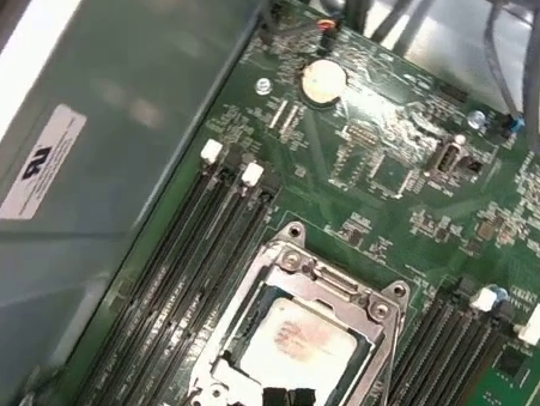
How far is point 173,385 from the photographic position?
21.7 cm

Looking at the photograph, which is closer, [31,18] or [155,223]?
[31,18]

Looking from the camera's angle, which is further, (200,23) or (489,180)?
(489,180)

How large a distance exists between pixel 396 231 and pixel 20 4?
0.183 metres

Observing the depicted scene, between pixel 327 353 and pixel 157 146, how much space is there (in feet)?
0.381

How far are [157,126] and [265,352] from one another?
0.358 ft

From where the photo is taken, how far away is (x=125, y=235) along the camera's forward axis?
8.17 inches

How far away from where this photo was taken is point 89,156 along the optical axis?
0.444ft

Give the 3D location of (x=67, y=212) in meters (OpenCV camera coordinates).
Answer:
(-0.061, 0.003, 0.141)

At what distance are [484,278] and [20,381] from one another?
20.8cm

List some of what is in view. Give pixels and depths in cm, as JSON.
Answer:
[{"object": "cpu cover", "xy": [333, 280], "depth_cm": 21.4}]

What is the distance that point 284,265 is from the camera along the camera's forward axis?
215 millimetres

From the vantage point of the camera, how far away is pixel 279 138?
225mm

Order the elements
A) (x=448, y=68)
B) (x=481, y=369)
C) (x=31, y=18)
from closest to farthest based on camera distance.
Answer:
(x=31, y=18) < (x=481, y=369) < (x=448, y=68)

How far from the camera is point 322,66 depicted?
221 mm

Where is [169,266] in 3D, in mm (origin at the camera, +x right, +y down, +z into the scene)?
(-47, 30, 219)

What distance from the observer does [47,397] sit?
215mm

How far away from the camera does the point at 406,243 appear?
0.222m
